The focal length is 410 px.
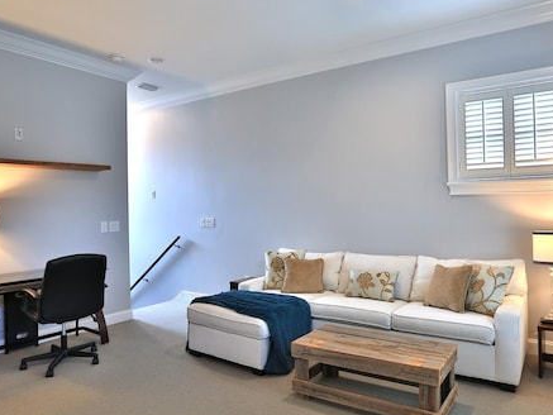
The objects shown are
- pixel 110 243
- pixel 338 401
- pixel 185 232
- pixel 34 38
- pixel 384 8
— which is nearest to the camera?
pixel 338 401

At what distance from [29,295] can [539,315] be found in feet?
14.7

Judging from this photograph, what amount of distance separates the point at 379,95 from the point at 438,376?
303 cm

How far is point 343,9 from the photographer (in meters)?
3.61

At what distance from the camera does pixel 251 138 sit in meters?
5.50

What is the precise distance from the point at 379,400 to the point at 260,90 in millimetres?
4040

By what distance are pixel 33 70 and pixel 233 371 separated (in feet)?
12.0

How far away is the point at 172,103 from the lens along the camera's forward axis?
20.9 feet

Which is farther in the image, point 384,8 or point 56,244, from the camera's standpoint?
point 56,244

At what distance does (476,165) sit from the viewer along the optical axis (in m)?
3.81

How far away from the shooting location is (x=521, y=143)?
357cm

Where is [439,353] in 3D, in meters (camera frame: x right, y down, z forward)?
(1.06, 0.94, 2.60)

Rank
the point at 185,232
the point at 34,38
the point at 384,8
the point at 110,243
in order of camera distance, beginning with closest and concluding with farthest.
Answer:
the point at 384,8, the point at 34,38, the point at 110,243, the point at 185,232

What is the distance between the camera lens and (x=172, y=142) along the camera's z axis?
6.38 meters

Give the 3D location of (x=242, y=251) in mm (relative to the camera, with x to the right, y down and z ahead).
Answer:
(-451, 590, 5576)

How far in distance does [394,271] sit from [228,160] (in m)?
2.86

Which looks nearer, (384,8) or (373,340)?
(373,340)

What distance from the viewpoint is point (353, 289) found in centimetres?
396

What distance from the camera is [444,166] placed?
158 inches

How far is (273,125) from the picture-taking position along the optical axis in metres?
5.28

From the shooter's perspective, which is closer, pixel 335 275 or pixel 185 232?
pixel 335 275

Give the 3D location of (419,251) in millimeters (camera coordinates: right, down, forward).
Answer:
(1483, 452, 4173)

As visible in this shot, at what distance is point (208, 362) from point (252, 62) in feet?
11.0
